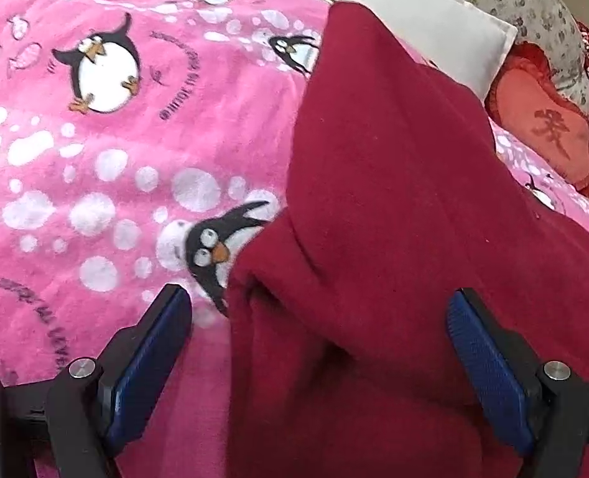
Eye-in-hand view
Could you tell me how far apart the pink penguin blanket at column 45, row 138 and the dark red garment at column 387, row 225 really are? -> 13.6 cm
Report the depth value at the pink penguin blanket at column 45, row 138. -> 12.9 cm
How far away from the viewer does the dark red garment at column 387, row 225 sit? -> 11.9 cm
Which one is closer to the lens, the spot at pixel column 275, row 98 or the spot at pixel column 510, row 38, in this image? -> The spot at pixel column 275, row 98
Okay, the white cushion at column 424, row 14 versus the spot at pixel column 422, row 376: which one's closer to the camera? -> The spot at pixel column 422, row 376
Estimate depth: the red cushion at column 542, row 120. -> 70.3 cm
